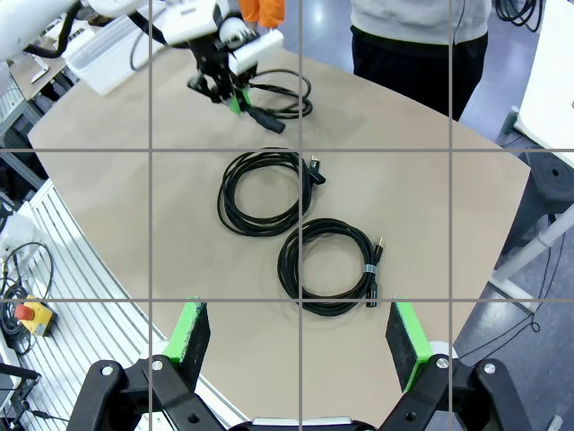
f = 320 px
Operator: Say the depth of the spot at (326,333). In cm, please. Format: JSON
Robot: {"answer_cm": 41.2}
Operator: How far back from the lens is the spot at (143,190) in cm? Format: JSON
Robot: {"answer_cm": 56.9}
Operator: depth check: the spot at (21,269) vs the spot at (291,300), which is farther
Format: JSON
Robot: {"answer": "spot at (21,269)"}
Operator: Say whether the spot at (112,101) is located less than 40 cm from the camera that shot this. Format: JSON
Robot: {"answer": false}
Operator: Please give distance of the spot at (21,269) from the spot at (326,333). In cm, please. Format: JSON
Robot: {"answer_cm": 88.1}
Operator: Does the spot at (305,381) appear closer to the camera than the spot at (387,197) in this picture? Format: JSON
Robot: {"answer": true}
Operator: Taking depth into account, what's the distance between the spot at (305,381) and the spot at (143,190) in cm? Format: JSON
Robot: {"answer_cm": 43.8}
